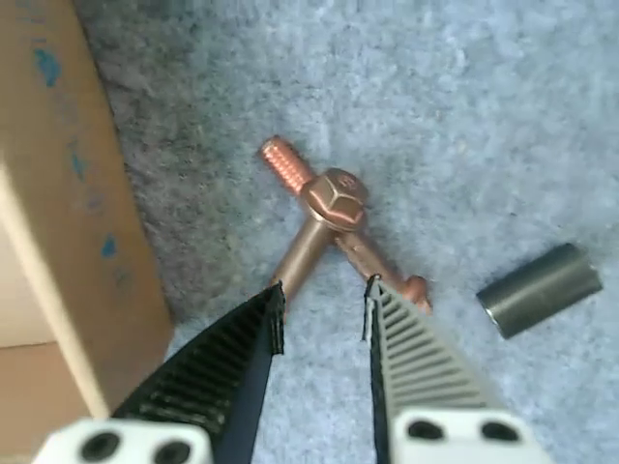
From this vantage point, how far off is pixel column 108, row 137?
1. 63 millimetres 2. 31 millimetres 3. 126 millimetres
3.
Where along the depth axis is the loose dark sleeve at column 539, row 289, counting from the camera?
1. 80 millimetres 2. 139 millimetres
2.
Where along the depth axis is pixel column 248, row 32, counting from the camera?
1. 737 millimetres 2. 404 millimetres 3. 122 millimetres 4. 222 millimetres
3.
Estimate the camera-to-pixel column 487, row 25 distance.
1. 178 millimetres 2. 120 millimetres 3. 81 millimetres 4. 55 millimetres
2.
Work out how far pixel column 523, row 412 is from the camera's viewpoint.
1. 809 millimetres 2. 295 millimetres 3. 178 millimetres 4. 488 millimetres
3.
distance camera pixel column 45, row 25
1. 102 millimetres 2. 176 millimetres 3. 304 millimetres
1.
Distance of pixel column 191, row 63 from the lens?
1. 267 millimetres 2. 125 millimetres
2.
